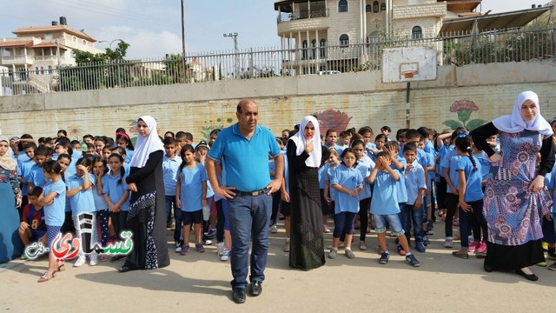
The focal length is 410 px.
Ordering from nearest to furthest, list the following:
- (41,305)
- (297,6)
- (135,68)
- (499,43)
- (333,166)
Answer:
1. (41,305)
2. (333,166)
3. (499,43)
4. (135,68)
5. (297,6)

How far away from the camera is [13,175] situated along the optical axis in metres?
5.59

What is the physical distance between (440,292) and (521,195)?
4.59 feet

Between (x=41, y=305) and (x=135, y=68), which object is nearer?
(x=41, y=305)

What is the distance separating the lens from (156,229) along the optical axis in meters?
4.82

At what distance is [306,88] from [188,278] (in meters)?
9.66

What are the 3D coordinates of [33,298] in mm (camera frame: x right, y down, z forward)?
(-2426, 1409, 4109)

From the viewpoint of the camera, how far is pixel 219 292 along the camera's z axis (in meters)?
4.06

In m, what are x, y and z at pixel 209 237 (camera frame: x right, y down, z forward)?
(-1.03, 1.23, 6.27)

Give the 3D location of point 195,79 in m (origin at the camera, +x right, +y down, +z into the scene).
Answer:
(-2.83, -2.65, 14.28)

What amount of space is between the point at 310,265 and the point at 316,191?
831 mm

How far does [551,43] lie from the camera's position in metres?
11.9

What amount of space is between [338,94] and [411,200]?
808cm

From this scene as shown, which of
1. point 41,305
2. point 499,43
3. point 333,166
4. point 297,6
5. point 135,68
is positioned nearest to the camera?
point 41,305

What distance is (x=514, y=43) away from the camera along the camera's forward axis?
39.6 feet

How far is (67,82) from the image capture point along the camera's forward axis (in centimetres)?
1516

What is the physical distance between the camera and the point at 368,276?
4.41 metres

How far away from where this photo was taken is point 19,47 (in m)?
56.1

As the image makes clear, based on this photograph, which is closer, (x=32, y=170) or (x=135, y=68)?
(x=32, y=170)

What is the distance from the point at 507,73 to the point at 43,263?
12.3 m

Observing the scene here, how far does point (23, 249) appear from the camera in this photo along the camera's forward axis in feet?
18.3

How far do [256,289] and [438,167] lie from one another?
4.19 m

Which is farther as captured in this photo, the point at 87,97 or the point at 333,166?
the point at 87,97
